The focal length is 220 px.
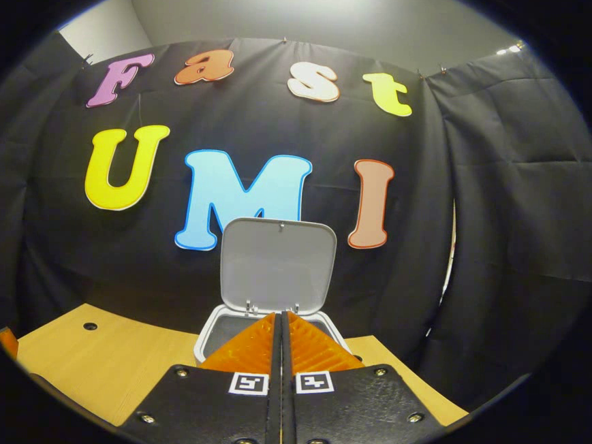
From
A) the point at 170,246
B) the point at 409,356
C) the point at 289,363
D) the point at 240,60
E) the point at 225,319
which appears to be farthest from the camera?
the point at 409,356

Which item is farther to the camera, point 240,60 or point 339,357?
point 240,60

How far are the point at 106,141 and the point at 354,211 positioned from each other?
824mm

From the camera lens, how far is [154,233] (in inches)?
19.61

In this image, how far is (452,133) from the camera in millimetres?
614

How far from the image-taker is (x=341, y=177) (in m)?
0.592

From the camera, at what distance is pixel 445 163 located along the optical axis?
0.635m

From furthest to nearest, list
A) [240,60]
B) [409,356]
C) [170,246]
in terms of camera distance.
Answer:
[409,356] → [240,60] → [170,246]

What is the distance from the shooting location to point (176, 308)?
529mm

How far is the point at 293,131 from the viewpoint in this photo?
575mm

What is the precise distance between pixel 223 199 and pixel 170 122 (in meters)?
0.340

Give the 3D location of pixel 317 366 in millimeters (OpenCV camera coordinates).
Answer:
(11, 75, 79)

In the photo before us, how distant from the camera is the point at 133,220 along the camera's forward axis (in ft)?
1.593

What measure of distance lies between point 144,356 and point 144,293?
0.743ft

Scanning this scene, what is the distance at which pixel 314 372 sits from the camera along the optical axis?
0.066 m

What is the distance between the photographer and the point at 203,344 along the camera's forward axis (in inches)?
8.70

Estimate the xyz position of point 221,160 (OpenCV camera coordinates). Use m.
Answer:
(-0.191, -0.183, 0.521)

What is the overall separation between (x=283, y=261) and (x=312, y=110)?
1.752 ft

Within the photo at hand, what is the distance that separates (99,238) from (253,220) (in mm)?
550

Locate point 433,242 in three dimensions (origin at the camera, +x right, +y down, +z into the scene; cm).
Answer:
(48.0, 8.1, 64.4)

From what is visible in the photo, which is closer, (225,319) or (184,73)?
(225,319)

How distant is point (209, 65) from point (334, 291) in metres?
0.992

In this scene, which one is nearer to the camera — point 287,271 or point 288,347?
point 288,347
